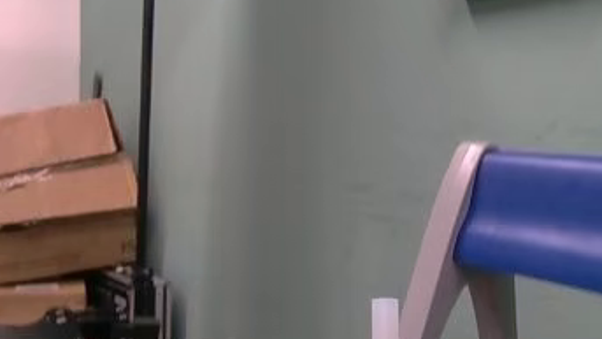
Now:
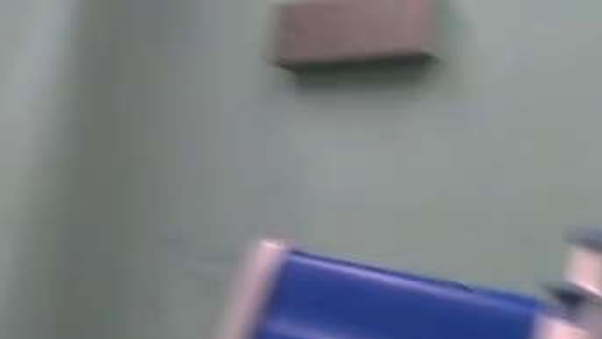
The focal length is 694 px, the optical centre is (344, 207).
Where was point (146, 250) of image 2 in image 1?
[329, 196]
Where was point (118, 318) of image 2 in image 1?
[306, 264]
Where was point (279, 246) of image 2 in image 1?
[478, 148]
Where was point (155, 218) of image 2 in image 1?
[335, 164]
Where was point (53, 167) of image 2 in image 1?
[237, 125]
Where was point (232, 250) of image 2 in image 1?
[414, 188]
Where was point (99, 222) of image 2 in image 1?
[282, 172]
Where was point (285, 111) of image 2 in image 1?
[461, 40]
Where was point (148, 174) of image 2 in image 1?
[326, 121]
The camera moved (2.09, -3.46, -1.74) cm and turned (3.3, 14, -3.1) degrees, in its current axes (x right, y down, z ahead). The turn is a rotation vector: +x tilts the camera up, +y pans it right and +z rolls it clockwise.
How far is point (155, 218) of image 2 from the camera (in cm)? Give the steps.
In image 1: (335, 164)
Lens distortion: small
Without the rotation = (335, 164) rotated by (-3.3, -14, 3.1) degrees = (163, 198)
Parallax in y = 198 − 218 = -20 px
Pixels from centre = 198 − 207 = -9 px
Depth = (focal length × move down − pixels from centre × move ahead) / parallax = (694 × (-3.46) − (-9) × (-1.74)) / (-20) = (-2401.24 − 15.66) / (-20) = -2416.9 / (-20) = 120.8 cm
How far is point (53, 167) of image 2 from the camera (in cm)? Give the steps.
In image 1: (237, 125)
Lens distortion: small
Without the rotation = (237, 125) rotated by (-3.3, -14, 3.1) degrees = (58, 150)
Parallax in y = 150 − 167 = -17 px
Pixels from centre = 150 − 207 = -57 px
Depth = (focal length × move down − pixels from centre × move ahead) / parallax = (694 × (-3.46) − (-57) × (-1.74)) / (-17) = (-2401.24 − 99.18) / (-17) = -2500.42 / (-17) = 147.1 cm
